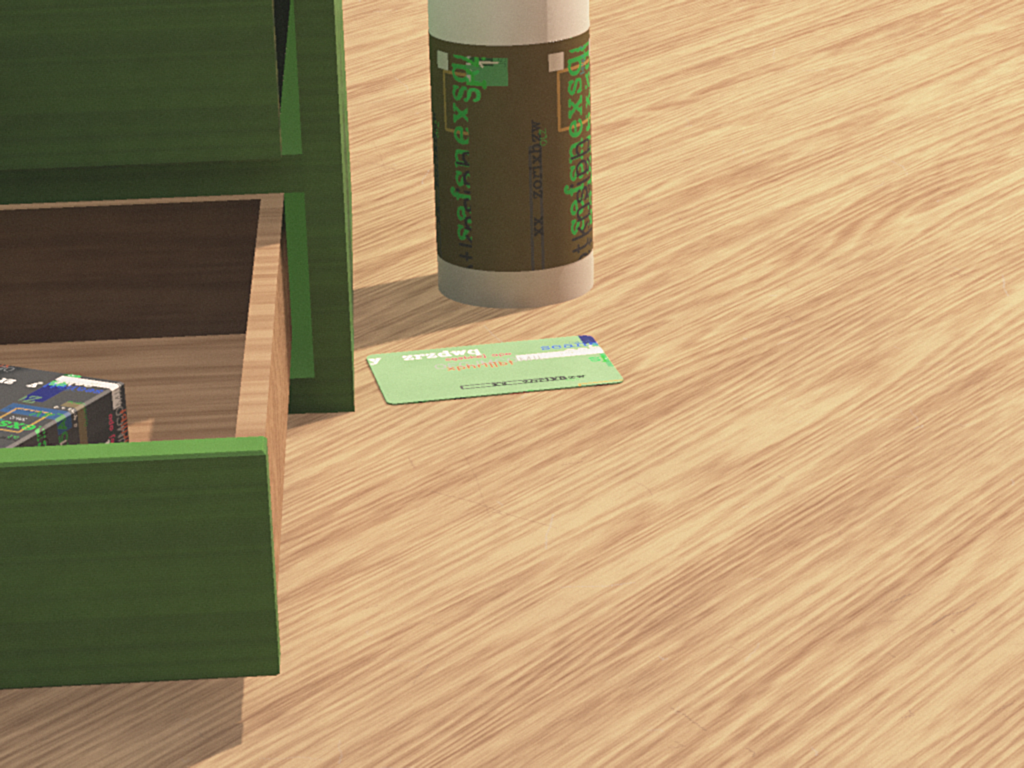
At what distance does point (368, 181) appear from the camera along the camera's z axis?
119.8cm

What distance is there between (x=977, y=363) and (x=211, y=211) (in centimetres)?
28.1

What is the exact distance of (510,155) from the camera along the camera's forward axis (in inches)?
39.20

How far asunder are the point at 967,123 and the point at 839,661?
600 mm

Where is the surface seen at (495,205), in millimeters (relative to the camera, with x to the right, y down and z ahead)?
(-6, -69, 1003)

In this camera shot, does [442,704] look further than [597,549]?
No

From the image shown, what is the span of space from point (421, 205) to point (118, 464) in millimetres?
508

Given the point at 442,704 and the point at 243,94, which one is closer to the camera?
the point at 442,704

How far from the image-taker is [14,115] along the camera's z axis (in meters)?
0.859

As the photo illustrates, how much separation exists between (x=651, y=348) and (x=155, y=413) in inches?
7.81

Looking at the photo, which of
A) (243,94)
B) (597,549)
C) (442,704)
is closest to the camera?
(442,704)

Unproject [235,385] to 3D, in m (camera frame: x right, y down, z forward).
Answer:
(-0.095, 0.001, 0.894)

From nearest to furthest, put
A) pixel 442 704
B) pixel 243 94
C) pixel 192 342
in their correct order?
1. pixel 442 704
2. pixel 243 94
3. pixel 192 342

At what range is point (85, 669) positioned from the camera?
68.2 cm

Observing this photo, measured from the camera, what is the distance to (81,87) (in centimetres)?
85.7

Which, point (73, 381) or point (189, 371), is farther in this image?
point (189, 371)

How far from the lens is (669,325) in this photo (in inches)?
39.08

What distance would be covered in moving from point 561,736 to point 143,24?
301 millimetres

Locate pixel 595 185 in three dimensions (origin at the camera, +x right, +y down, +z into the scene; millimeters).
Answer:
(38, -90, 1181)

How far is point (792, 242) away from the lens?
3.575ft

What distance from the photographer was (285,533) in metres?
0.813

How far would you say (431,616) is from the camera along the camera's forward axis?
75.3cm

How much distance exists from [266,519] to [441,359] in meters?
0.295
